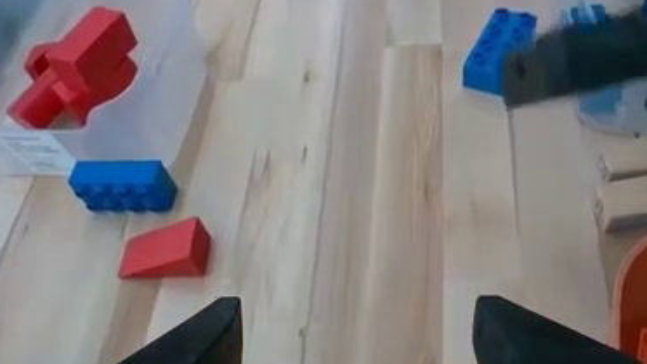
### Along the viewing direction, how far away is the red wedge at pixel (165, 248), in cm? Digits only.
35.3

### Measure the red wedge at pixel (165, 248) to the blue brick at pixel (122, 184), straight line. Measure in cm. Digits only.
5.7

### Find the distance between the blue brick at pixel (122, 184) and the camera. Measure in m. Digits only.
0.371

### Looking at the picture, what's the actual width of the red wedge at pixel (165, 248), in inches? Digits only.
1.3

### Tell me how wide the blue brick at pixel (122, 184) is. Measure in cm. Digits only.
3.7

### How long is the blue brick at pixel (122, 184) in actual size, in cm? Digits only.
7.1

